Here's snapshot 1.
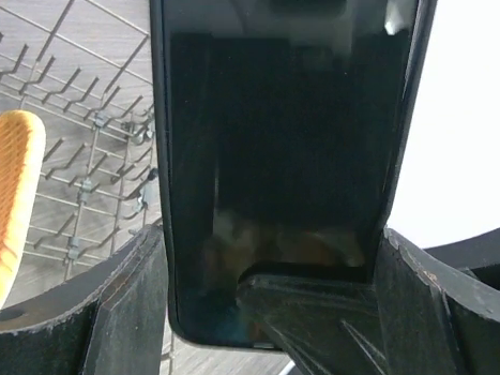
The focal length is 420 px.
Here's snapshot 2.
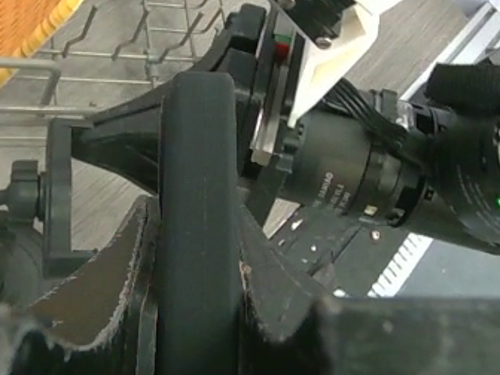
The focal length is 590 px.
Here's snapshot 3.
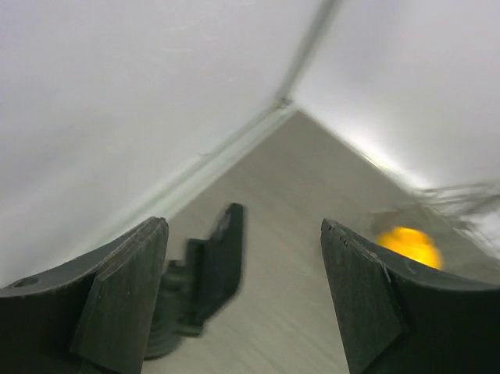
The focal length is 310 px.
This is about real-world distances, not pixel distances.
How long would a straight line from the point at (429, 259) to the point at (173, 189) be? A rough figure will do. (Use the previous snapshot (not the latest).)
Roughly 58 centimetres in a straight line.
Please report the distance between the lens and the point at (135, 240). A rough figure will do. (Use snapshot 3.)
11 centimetres or so.
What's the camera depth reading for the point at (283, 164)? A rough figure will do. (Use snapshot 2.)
Estimated at 22 centimetres.
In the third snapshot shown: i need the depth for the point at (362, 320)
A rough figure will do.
Depth: 10 centimetres.
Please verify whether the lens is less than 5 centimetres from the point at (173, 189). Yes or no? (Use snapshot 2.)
No.
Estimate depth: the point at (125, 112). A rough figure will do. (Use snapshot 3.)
The camera is 37 centimetres from the point at (125, 112).
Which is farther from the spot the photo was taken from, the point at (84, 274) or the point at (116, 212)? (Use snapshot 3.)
The point at (116, 212) is the farther one.
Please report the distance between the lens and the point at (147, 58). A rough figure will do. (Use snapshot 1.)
77 centimetres from the camera.
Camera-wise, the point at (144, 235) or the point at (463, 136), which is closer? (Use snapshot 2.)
The point at (144, 235) is closer to the camera.
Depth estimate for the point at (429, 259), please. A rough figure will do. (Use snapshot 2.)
Approximately 64 centimetres.
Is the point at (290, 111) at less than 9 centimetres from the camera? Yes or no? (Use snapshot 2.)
No.
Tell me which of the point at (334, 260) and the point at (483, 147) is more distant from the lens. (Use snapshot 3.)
The point at (483, 147) sits farther back.
